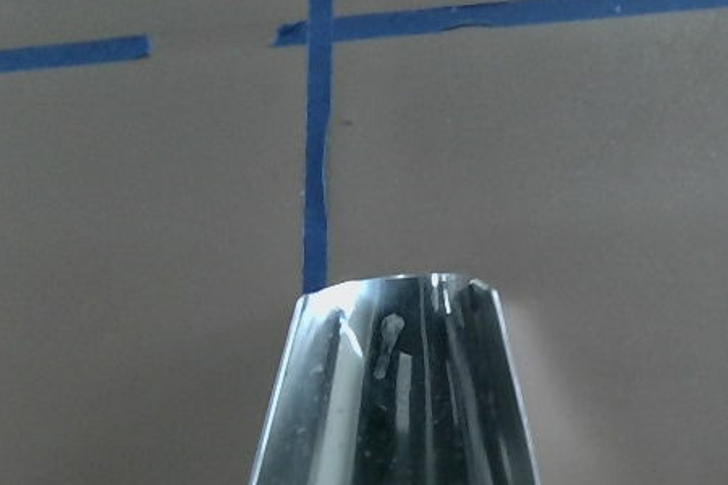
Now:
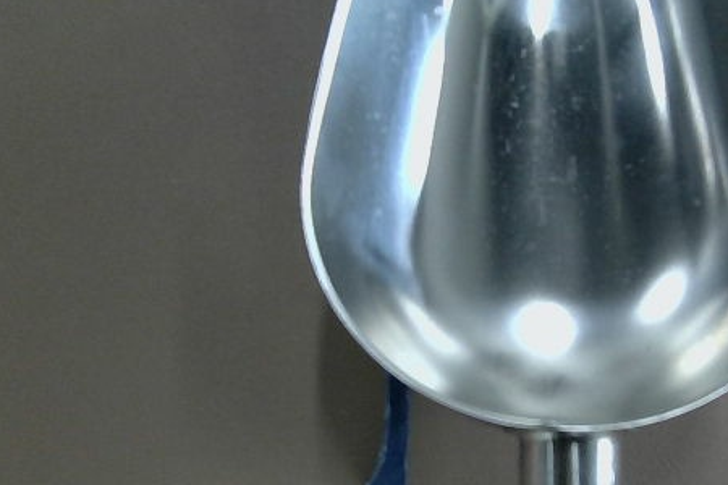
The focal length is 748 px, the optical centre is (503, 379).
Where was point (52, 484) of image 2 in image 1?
out of view
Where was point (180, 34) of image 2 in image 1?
[177, 411]
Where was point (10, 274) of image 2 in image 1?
out of view
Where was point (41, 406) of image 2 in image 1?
out of view
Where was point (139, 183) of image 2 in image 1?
out of view
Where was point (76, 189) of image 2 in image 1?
out of view
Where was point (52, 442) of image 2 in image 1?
out of view
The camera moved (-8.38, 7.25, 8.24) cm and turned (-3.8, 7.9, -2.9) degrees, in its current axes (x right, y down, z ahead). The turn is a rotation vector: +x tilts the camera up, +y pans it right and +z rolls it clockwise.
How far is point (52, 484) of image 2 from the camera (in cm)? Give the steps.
Same point in image 1: out of view, so can't triangulate
Depth ≈ 18.6 cm
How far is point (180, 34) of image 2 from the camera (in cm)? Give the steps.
Same point in image 1: (177, 411)
Lens distortion: small
With the camera's turn undone = (177, 411) rotated by (3.8, -7.9, 2.9) degrees = (45, 341)
Parallax in y = 341 - 34 = 307 px
Pixels from centre = 341 - 379 = -38 px
Depth = (focal length * move down - pixels from centre * move ahead) / parallax = (748 * 7.25 - (-38) * 8.24) / 307 = (5423 - (-313.12)) / 307 = 5736.12 / 307 = 18.7 cm
